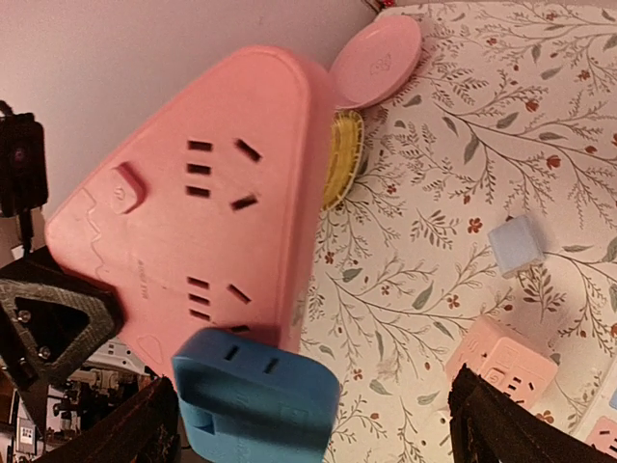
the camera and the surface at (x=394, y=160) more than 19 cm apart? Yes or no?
Yes.

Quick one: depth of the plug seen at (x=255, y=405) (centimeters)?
It's roughly 8.6 cm from the lens.

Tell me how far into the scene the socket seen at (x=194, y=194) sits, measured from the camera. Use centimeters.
Depth: 8.6 cm.

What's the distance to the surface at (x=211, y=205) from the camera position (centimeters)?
That's 8.6 cm.

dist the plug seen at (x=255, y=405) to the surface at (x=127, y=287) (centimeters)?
The distance is about 6.2 cm.

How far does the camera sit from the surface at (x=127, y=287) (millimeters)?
Roughly 106 mm from the viewpoint.

